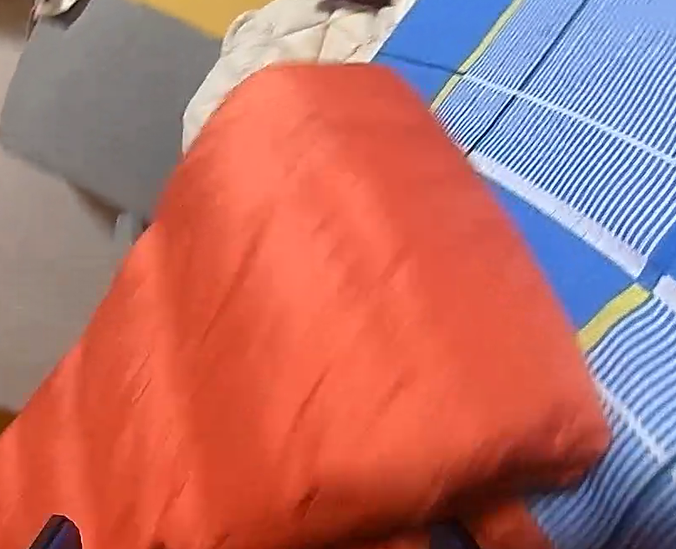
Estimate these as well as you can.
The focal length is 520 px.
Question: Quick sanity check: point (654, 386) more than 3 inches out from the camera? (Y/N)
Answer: Y

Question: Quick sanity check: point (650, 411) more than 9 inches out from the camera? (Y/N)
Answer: N

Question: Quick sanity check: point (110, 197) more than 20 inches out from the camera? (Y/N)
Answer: Y

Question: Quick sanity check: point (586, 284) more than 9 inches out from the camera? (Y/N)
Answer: N

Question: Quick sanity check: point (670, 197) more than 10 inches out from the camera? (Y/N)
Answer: N

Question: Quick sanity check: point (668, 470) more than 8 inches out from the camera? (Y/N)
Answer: N

